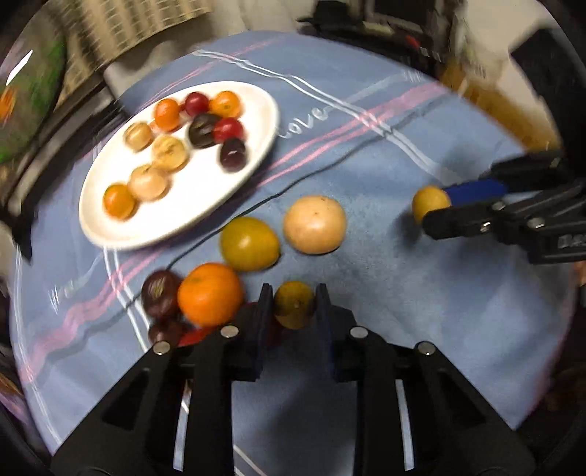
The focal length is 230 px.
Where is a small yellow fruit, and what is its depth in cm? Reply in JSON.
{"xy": [295, 305], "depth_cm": 11.5}
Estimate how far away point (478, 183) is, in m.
0.108
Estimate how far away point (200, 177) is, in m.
0.202
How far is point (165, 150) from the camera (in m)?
0.182
